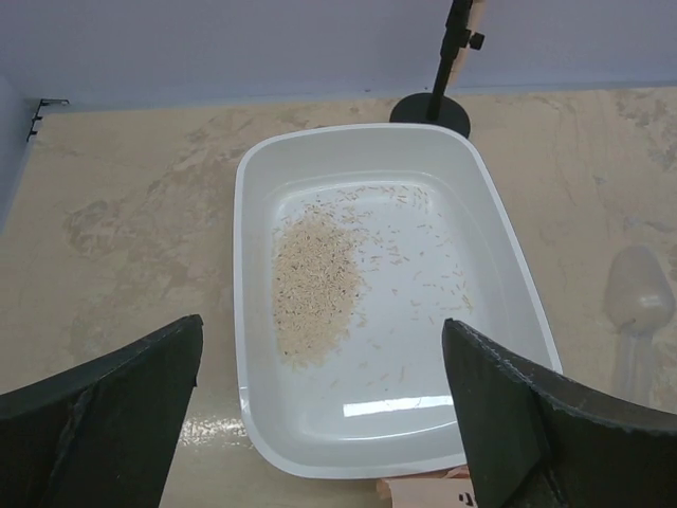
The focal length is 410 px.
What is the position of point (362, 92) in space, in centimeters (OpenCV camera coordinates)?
(2.6, -25.2, 63.0)

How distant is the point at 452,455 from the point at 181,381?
0.258 metres

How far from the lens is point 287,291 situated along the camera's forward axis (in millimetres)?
457

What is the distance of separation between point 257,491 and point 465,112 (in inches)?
21.21

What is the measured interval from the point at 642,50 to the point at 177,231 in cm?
74.2

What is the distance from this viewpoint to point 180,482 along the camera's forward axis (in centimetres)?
36.8

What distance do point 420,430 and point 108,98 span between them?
0.620 m

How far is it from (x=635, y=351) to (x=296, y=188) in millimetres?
427

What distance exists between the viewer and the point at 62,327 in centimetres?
43.4

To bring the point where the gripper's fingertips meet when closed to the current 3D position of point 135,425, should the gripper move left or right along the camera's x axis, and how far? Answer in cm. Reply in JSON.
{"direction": "left", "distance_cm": 4.3}

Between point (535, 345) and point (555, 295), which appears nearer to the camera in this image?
point (535, 345)

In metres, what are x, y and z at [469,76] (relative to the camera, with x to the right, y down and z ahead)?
(0.194, -0.282, 0.641)

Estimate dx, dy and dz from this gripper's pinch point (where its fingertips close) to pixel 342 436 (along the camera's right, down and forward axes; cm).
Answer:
(0.5, 14.5, 24.1)

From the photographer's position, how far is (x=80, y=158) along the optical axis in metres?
0.549

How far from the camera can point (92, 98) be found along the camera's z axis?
1.980 ft

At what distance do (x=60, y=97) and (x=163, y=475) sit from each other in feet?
2.221

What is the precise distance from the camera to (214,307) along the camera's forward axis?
17.73 inches

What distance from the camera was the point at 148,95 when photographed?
60.7 centimetres

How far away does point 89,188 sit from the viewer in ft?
1.719

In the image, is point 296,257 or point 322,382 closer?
point 322,382

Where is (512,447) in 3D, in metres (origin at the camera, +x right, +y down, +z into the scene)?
(0.036, 0.041, 0.089)

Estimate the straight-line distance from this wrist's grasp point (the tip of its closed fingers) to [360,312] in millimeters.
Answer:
304

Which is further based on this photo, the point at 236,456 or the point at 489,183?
the point at 489,183

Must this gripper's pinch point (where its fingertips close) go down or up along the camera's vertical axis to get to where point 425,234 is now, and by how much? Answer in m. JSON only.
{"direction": "up", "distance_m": 0.052}

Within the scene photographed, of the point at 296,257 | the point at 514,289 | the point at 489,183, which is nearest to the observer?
the point at 514,289

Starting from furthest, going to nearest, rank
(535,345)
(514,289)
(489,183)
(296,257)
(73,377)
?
(296,257)
(489,183)
(514,289)
(535,345)
(73,377)

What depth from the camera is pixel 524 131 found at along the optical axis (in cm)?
59.9
